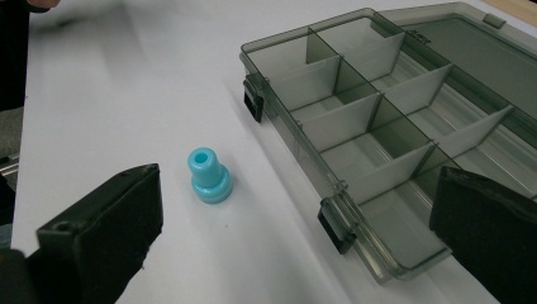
- Determine whether the small blue plastic spool is wider than 4 cm.
- No.
- The small blue plastic spool is how far from the camera?
- 17 cm.
- Can you measure the smoky translucent plastic compartment box at <379, 107> to the small blue plastic spool at <212, 176>?
- 12 cm.
